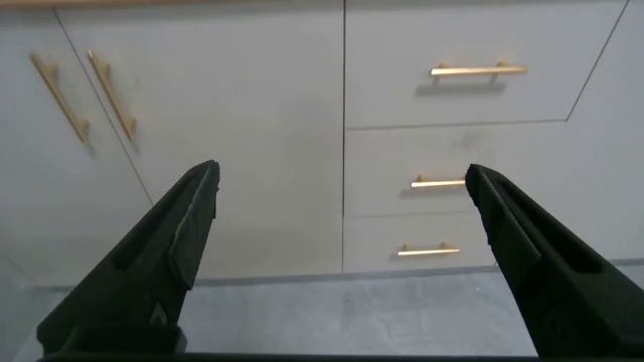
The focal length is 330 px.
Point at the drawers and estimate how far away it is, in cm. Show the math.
Location: (463, 101)
Endpoints: (346, 64), (596, 56)
Size in pixels = sqrt((596 - 346)^2 + (64 - 56)^2) = 250 px
Real size: about 37.4 cm
Distance from the camera = focal length * real size / size in pixels = 330 * 37.4 / 250 = 49.4 cm
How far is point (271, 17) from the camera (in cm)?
43.5
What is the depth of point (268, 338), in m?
0.817
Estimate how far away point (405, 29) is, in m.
0.451
